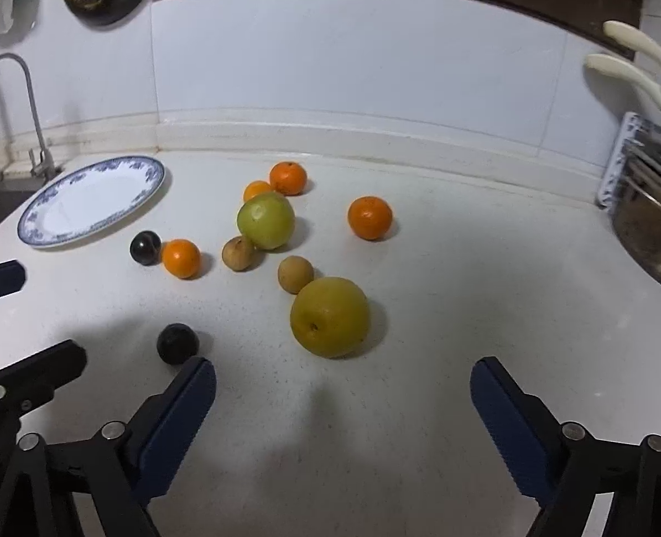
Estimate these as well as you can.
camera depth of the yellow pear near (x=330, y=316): 18.9cm
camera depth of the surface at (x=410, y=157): 43.9cm
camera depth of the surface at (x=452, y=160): 43.0cm
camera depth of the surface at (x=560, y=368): 20.4cm
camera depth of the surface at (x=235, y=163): 43.6cm
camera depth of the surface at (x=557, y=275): 28.6cm
